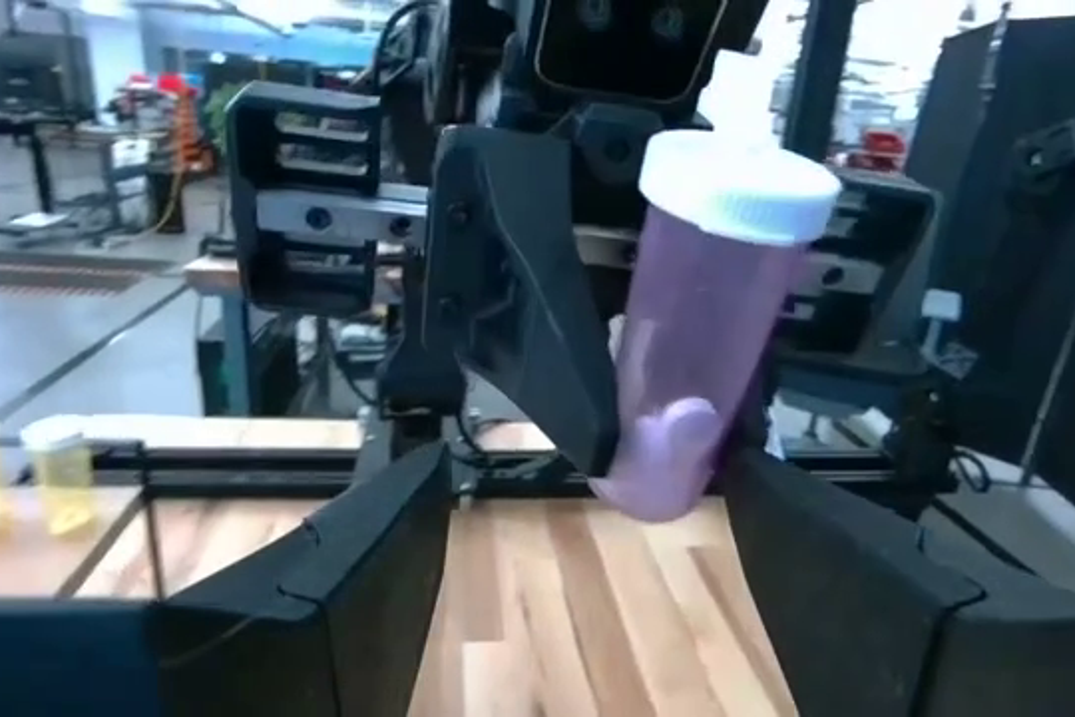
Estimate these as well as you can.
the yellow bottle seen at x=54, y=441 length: 6.6 cm
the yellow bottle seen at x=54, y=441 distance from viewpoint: 33.6 cm
